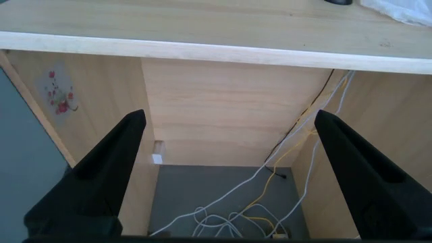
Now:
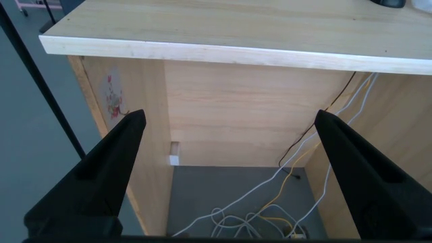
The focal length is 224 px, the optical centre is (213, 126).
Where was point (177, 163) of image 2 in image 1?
[161, 161]
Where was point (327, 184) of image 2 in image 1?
[308, 183]
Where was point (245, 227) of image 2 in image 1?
[227, 227]
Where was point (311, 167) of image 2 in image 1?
[296, 167]
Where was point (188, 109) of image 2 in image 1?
[168, 108]
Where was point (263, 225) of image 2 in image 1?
[246, 224]
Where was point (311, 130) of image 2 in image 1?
[294, 130]
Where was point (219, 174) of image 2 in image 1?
[203, 173]
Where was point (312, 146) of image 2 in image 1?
[293, 145]
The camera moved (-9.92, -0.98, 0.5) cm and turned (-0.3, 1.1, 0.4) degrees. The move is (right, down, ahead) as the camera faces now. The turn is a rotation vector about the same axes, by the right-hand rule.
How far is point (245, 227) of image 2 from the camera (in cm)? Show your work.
Match in image 1: (227, 227)
Lens distortion: small
With the camera's turn undone = (227, 227) rotated by (0.3, -1.1, -0.4) degrees = (223, 225)
Disparity in x = 223 - 245 = -22 px
Pixels from centre = 223 - 213 = 10 px
Depth = (focal length * move right - pixels from centre * move ahead) / disparity = (224 * (-9.92) - 10 * 0.5) / (-22) = (-2222.08 - 5) / (-22) = -2227.08 / (-22) = 101.2 cm
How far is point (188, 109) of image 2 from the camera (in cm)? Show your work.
Match in image 1: (168, 108)
Lens distortion: small
With the camera's turn undone = (168, 108) rotated by (0.3, -1.1, -0.4) degrees = (163, 107)
Disparity in x = 163 - 188 = -25 px
Pixels from centre = 163 - 213 = -50 px
Depth = (focal length * move right - pixels from centre * move ahead) / disparity = (224 * (-9.92) - (-50) * 0.5) / (-25) = (-2222.08 - (-25)) / (-25) = -2197.08 / (-25) = 87.9 cm
